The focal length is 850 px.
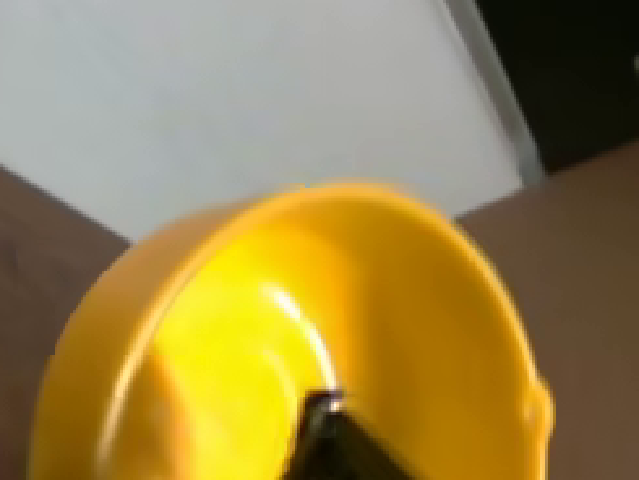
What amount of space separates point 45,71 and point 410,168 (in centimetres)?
42.3

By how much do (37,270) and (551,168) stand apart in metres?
0.583

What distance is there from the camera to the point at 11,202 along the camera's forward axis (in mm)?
656

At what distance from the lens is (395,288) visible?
13.1 cm

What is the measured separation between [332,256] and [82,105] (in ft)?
1.791

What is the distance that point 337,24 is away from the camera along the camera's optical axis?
2.135ft

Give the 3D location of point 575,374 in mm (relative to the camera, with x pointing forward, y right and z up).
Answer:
(892, 236, -125)

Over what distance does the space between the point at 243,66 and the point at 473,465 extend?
55.4cm

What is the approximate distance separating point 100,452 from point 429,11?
63.0cm

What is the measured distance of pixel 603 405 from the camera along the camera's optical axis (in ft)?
2.863

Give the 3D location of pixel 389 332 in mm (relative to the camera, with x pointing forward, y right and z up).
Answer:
(136, 10, -14)

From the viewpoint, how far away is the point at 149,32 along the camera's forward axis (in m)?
0.584

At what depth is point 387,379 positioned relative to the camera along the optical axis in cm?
13.9

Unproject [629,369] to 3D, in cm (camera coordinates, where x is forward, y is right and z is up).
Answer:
(87.5, 28.0, -11.6)

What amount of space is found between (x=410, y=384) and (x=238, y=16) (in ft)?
1.652

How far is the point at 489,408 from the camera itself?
13.3 centimetres

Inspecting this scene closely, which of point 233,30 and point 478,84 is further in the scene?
point 478,84

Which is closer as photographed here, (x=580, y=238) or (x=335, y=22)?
(x=335, y=22)

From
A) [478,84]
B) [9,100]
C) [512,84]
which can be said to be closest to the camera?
[9,100]

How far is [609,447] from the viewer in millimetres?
861

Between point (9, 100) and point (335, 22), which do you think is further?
point (335, 22)

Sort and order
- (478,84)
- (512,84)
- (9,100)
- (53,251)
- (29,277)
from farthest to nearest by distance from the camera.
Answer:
(512,84), (478,84), (53,251), (29,277), (9,100)

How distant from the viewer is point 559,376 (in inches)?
35.30
